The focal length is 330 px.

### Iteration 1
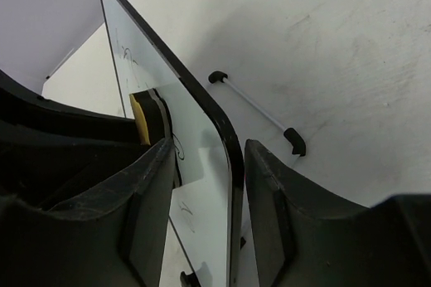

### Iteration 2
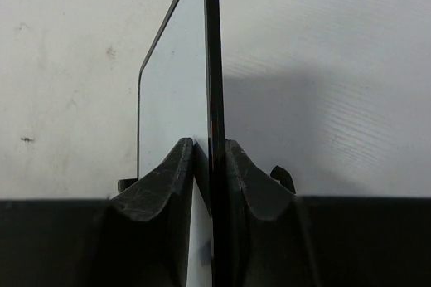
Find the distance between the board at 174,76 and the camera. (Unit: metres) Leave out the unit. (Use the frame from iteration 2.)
0.184
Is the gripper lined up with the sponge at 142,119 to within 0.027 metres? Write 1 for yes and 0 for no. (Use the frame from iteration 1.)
0
